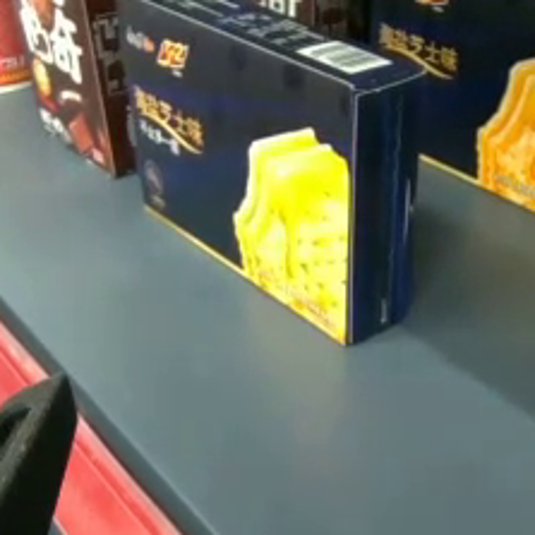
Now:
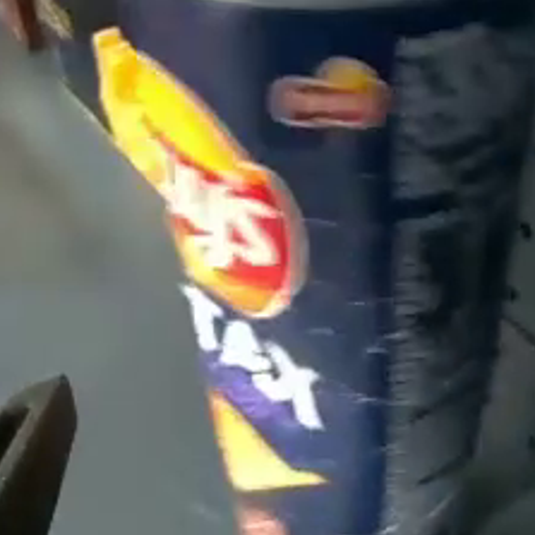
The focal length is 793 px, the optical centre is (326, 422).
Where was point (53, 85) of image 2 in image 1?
hidden
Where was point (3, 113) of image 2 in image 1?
hidden
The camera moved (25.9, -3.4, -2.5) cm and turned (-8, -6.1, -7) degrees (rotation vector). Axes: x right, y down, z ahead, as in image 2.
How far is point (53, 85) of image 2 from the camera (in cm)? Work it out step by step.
In image 1: hidden, so can't triangulate
Estimated depth ≈ 45.7 cm
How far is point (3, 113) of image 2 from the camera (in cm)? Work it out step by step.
In image 1: hidden, so can't triangulate
Estimated depth ≈ 44.3 cm
